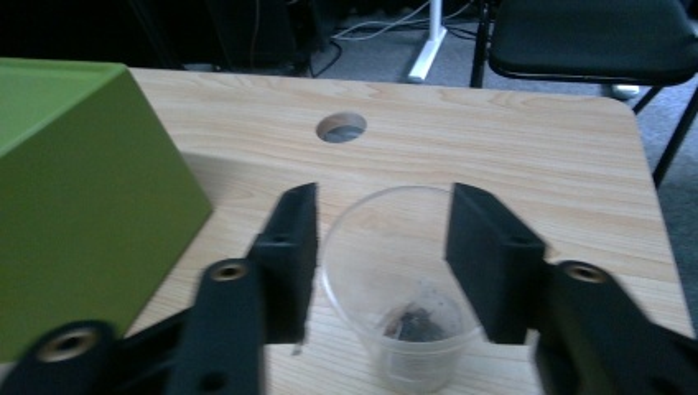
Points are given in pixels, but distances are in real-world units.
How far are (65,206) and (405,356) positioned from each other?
18.3 centimetres

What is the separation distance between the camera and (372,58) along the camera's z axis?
5.531 feet

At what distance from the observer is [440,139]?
318mm

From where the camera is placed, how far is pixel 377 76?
5.147 feet

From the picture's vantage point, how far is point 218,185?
1.044 ft

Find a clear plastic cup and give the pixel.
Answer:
(395, 288)

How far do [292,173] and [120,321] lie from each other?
6.46 inches

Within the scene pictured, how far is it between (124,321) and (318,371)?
0.427 feet

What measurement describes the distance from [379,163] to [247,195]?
0.378ft

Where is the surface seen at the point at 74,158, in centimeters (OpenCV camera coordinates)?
(-14.2, -2.0, 18.4)

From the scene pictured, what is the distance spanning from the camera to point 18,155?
16.1 cm

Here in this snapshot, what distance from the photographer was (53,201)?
0.581ft

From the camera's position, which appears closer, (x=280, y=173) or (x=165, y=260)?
(x=165, y=260)

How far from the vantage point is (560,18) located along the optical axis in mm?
793

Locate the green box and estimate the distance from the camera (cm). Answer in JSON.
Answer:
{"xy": [84, 188], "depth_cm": 19.1}

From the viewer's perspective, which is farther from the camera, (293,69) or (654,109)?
(293,69)

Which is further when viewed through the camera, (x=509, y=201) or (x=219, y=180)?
(x=219, y=180)

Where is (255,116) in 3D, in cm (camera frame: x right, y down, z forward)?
(-10.0, -8.8, 38.7)

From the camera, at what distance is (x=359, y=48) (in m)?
1.78
